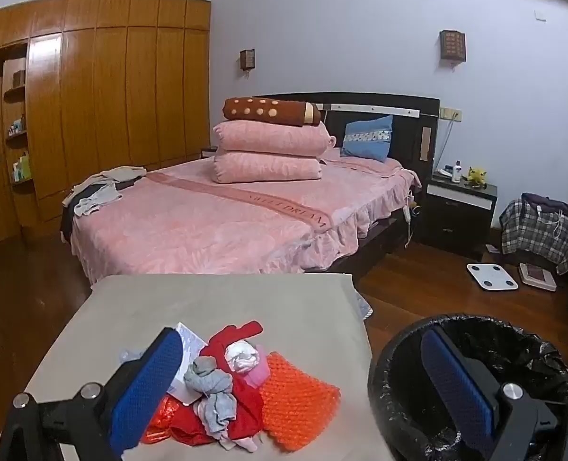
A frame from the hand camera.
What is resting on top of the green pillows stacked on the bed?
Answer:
A brown, dotted bundle; the pillows are pink.
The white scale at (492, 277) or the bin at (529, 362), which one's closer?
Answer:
The bin is the nearer one.
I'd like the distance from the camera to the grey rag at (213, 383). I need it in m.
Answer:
It's 0.27 m away.
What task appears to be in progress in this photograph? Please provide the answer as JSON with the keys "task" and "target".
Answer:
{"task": "clearing assorted items from a table, probably into a container", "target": "black-lined bin"}
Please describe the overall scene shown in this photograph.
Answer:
The photograph shows a bedroom with a large bed dressed in pink, wooden wardrobe doors on the left and a dark nightstand on the right. In the foreground, a pale table holds a pile of crumpled cloths and other items, beside a container lined with a black bag. Two grippers with blue pads extend into view from the lower corners.
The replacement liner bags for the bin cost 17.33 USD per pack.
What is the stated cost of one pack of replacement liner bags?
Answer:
One pack of replacement liner bags costs 17.33 USD.
